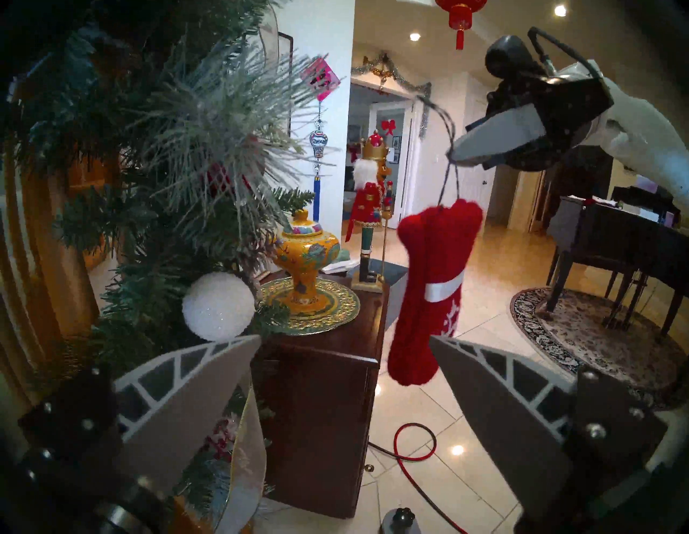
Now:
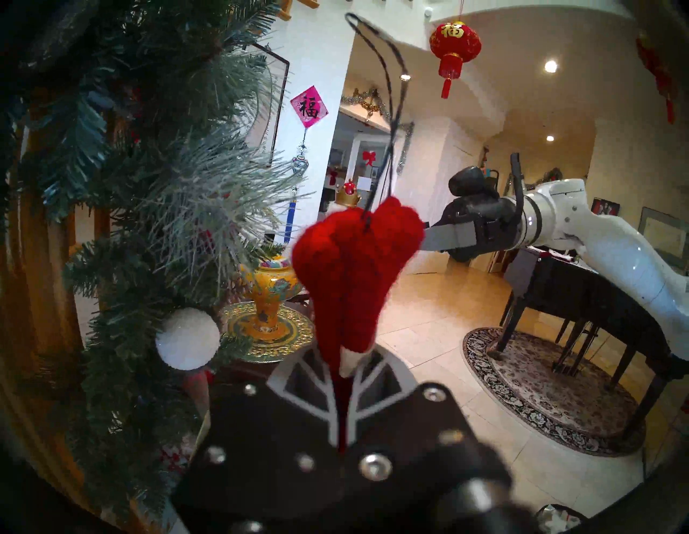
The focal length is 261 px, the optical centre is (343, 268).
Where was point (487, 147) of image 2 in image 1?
hidden
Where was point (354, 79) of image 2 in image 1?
[361, 48]
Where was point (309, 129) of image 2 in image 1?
[323, 101]
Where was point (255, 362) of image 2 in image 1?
[298, 335]
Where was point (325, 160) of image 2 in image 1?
[343, 131]
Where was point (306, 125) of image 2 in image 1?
[319, 98]
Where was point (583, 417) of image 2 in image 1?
[638, 371]
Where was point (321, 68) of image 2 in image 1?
[325, 37]
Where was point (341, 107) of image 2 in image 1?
[353, 77]
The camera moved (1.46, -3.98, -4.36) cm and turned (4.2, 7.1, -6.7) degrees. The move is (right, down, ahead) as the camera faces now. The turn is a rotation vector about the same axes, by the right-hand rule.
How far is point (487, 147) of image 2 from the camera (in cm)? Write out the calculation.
Match in image 1: hidden, so can't triangulate
Depth ≈ 433.2 cm
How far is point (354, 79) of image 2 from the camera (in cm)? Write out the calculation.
Match in image 1: (361, 48)
Lens distortion: too large to triangulate
Depth ≈ 301.0 cm
